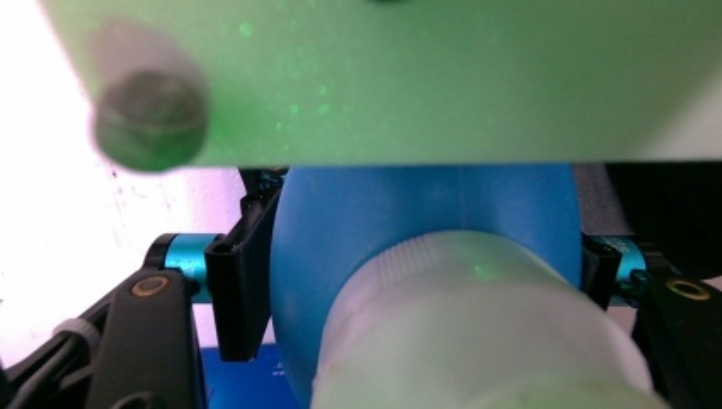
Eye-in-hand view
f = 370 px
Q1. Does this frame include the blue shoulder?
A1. Yep

